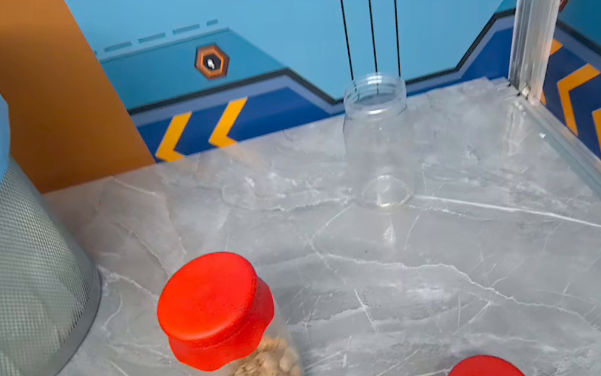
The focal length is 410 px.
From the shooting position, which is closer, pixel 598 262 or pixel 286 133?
pixel 598 262

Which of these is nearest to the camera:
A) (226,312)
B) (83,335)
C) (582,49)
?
(226,312)

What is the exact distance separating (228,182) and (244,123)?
112 mm

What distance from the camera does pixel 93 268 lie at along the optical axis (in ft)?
1.613

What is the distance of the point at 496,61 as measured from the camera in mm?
633

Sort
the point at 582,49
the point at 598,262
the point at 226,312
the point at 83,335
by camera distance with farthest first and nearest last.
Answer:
1. the point at 582,49
2. the point at 83,335
3. the point at 598,262
4. the point at 226,312

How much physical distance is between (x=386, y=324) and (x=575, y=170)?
28.6cm

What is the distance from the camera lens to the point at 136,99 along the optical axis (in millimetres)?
614

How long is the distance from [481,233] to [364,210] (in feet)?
0.442

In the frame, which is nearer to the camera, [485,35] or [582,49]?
[582,49]

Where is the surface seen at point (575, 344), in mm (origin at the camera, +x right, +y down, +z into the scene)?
(229, 121, 300)

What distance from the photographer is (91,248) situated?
0.539 meters

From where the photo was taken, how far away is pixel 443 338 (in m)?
0.335

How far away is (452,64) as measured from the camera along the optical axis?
631mm

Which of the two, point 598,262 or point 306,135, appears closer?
point 598,262

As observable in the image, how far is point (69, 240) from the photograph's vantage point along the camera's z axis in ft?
1.504

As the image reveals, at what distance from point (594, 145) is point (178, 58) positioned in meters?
0.568

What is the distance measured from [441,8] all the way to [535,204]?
0.302m

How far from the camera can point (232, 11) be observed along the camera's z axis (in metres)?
0.562

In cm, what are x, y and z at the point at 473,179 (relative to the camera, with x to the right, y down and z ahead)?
(20.8, -0.9, 46.7)

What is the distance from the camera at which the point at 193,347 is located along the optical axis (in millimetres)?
243

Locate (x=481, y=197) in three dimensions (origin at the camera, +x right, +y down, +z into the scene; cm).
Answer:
(20.8, 1.0, 44.5)

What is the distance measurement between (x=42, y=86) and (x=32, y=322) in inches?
12.59
